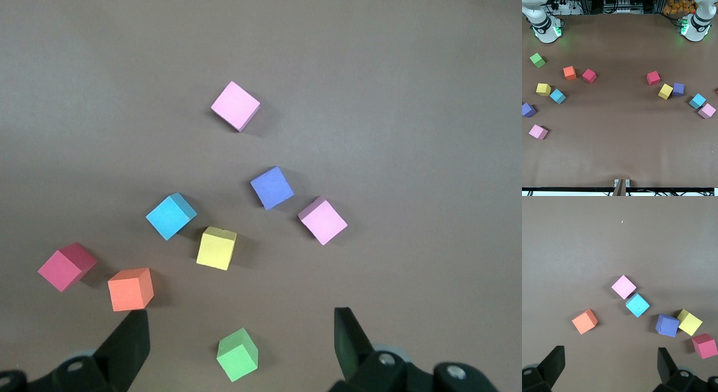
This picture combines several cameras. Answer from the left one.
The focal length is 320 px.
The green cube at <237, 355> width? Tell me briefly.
roughly 8.1 cm
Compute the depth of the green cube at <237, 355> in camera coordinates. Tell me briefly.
61.3 cm, roughly.
